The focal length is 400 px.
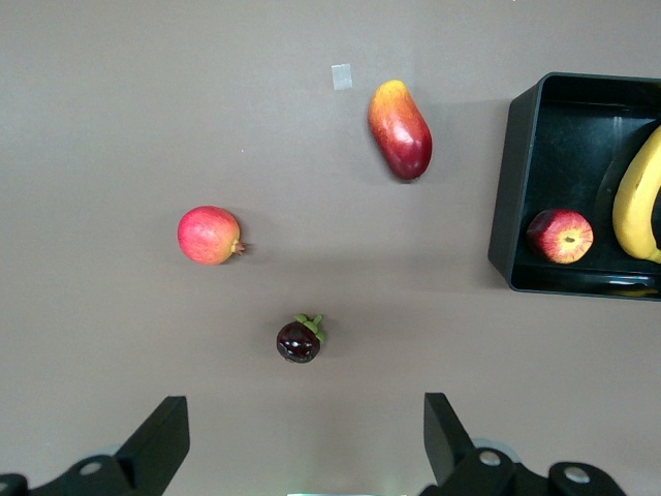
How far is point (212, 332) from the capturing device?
1.950ft

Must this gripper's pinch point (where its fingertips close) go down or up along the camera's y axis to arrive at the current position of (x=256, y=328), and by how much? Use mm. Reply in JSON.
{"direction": "down", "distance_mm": 49}

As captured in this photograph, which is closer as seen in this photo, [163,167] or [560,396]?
[163,167]

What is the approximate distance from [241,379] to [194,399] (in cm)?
8.3

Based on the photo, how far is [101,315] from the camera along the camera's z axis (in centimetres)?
59.5

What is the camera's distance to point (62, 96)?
0.53 meters

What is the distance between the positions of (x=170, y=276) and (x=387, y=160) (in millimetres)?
346

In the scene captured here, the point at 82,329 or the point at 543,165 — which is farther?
the point at 82,329

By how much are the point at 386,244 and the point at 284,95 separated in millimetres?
239

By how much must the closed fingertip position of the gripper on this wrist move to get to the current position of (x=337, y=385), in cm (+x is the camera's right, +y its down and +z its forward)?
(1.6, 14.0, 44.3)

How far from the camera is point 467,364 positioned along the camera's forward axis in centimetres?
59.2

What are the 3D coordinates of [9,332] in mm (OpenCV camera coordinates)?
(-494, 122, 605)

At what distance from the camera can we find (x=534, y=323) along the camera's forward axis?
22.69 inches

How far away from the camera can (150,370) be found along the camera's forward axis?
0.61 m

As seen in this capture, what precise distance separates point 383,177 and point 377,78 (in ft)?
0.41

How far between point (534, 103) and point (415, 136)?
0.427ft

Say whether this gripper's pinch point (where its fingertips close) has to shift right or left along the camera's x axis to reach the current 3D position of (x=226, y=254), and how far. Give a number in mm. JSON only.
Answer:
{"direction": "left", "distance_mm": 126}

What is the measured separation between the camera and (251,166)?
1.766 ft

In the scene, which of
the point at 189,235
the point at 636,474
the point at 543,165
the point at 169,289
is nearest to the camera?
the point at 189,235

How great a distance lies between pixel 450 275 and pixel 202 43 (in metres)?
0.45

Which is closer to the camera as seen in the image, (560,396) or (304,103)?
(304,103)

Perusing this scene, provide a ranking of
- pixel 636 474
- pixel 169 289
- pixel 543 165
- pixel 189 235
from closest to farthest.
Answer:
pixel 189 235 < pixel 543 165 < pixel 169 289 < pixel 636 474

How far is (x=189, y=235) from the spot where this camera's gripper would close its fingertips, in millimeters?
378

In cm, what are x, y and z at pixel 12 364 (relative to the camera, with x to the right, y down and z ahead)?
(-49.8, 17.4, 61.7)

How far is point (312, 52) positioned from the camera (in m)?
0.51

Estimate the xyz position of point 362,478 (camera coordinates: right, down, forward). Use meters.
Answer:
(0.046, 0.366, 0.642)

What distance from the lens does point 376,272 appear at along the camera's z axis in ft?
1.86
